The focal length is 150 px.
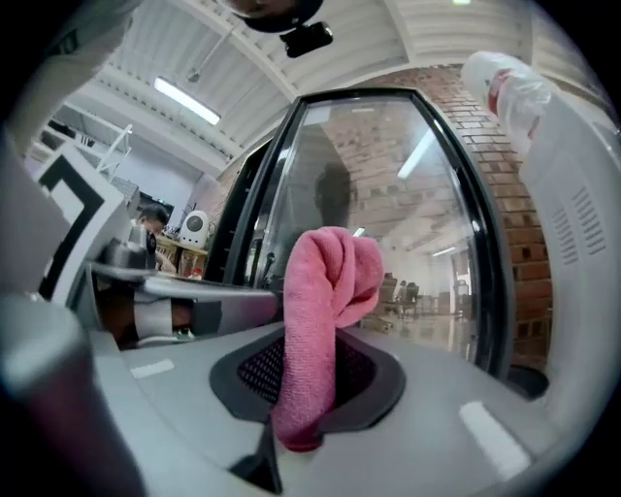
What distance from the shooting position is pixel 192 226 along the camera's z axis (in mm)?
1314

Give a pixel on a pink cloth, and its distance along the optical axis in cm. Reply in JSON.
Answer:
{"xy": [320, 331], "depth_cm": 7.8}

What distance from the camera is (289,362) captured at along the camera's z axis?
7.4 centimetres

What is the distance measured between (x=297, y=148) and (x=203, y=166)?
326.4 centimetres

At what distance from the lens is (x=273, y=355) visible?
72 millimetres

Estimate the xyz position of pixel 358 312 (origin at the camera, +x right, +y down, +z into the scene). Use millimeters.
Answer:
(34, 47, 101)

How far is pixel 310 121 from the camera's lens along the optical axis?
0.35m

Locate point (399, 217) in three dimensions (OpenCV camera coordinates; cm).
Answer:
(13.0, -4.6, 19.8)

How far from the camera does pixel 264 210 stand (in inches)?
8.87

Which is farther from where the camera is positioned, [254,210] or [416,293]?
[254,210]

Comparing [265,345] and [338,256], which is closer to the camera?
[265,345]

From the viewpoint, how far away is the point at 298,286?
90 millimetres

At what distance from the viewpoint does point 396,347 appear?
58mm

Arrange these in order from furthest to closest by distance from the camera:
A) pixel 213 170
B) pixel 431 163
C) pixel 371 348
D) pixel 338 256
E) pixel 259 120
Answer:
pixel 213 170, pixel 259 120, pixel 431 163, pixel 338 256, pixel 371 348

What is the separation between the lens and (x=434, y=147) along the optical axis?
203 millimetres

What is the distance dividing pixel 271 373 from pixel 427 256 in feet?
0.69

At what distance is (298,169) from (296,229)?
0.14m

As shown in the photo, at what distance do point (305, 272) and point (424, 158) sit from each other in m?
0.30
